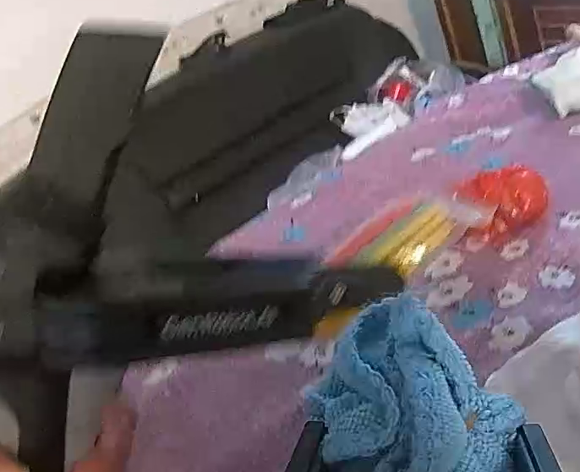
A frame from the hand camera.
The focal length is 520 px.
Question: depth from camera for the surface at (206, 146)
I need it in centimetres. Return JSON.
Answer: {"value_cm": 129.6}

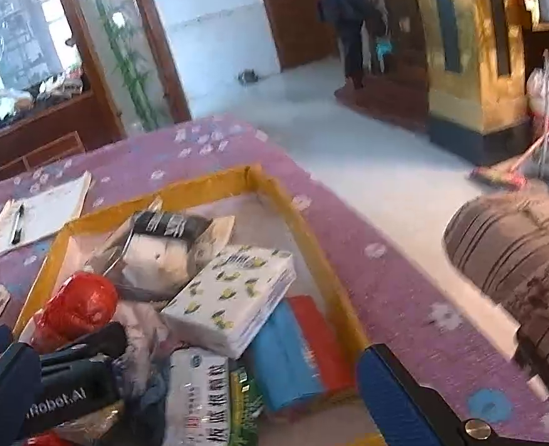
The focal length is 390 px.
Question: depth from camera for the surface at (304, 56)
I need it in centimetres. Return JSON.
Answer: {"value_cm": 479.6}

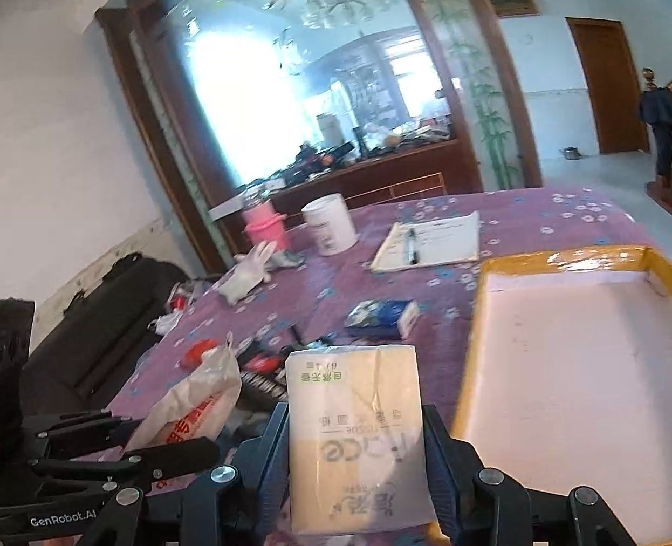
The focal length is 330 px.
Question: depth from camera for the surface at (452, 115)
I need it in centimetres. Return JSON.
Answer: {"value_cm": 110.5}

